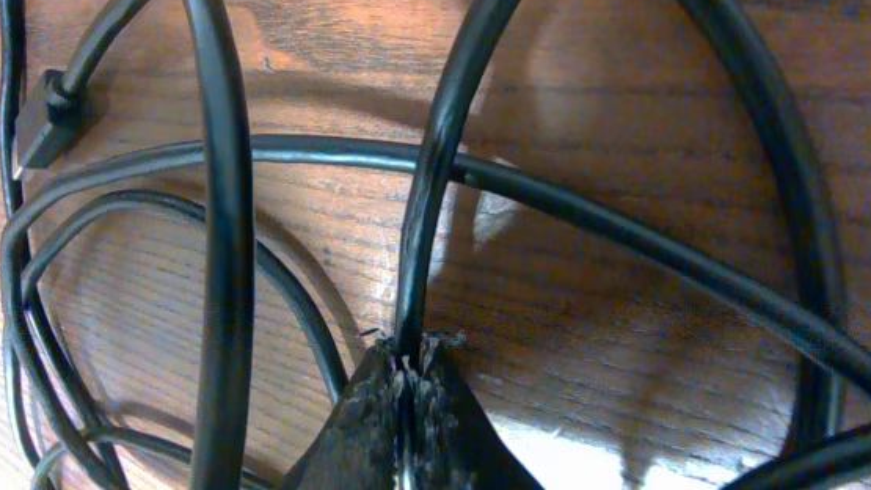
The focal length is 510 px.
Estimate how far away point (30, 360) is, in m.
0.17
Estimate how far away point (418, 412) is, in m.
0.08
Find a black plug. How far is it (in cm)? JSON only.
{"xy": [54, 112], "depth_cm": 12.9}
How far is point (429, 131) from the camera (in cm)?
8.0
